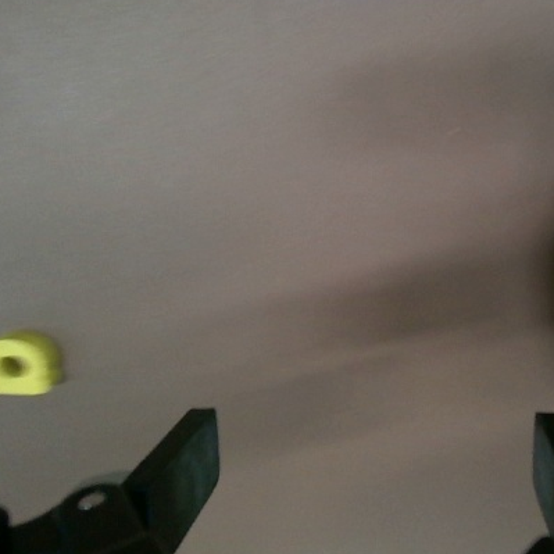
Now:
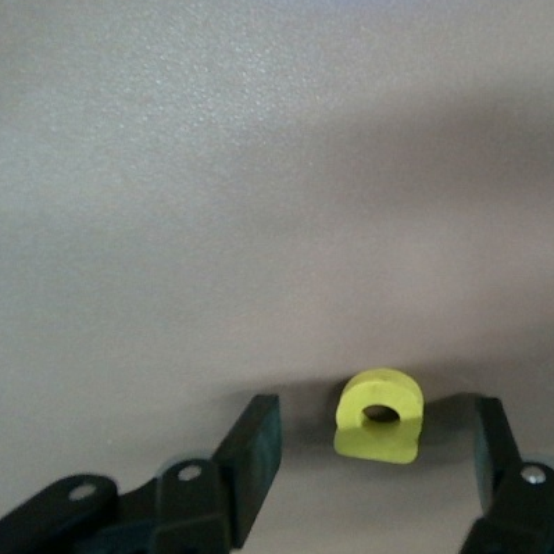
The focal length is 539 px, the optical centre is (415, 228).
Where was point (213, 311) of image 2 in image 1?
out of view
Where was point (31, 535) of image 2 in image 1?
on the gripper
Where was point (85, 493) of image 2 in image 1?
on the gripper
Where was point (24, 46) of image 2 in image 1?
out of view
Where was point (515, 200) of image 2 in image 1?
[70, 208]
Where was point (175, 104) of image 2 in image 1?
out of view
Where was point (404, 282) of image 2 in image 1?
[10, 272]
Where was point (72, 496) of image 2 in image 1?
on the gripper
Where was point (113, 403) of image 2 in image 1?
out of view
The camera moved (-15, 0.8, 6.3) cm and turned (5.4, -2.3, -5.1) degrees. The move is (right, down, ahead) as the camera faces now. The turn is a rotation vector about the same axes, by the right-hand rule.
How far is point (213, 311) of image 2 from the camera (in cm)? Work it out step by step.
Same point in image 1: out of view, so can't triangulate
Depth by eye ≈ 15.4 cm
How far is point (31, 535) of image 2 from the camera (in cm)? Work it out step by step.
Same point in image 1: it moves with the camera, so can't triangulate
Depth by eye ≈ 9.5 cm
